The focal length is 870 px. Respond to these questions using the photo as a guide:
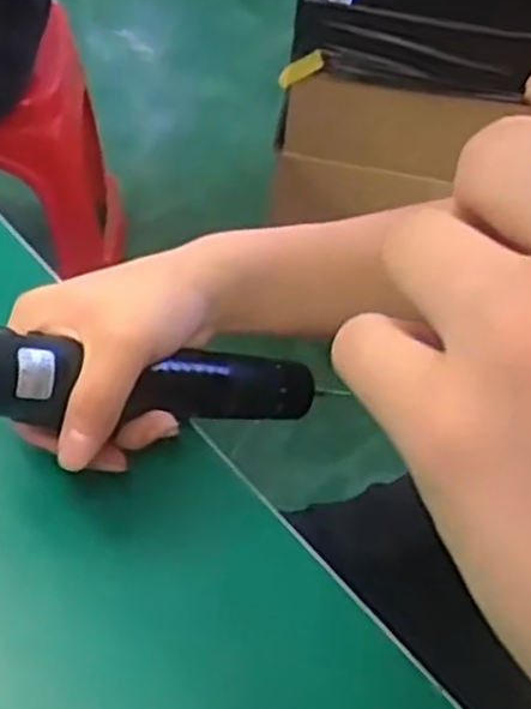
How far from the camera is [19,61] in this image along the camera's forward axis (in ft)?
3.35

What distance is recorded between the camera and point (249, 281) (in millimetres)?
434

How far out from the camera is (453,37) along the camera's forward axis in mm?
997

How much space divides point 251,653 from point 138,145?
4.800 feet

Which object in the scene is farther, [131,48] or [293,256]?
[131,48]

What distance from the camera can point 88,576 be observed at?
1.317ft

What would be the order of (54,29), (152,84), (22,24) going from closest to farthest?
(22,24)
(54,29)
(152,84)

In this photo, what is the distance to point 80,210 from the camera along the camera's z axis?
125.4 cm

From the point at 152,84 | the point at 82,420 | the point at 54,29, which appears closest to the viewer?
the point at 82,420

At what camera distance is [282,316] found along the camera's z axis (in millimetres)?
456

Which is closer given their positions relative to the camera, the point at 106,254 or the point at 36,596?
the point at 36,596

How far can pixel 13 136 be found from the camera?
1.10m

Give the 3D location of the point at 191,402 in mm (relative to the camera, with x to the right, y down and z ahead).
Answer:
(-38, 25, 444)

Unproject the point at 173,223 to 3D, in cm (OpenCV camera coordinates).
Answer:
(-14.5, -20.3, 137.4)

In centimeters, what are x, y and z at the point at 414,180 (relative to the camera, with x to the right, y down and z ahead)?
(18.4, -21.5, 111.9)

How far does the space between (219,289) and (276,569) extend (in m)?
0.14

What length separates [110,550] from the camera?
411 mm

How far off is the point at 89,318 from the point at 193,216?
0.99 m

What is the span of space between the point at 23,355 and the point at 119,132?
4.609 feet

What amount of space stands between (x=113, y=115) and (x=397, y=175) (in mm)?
764

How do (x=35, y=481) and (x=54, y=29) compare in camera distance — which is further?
(x=54, y=29)

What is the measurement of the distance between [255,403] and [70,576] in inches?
5.24

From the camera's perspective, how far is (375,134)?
1.10 metres
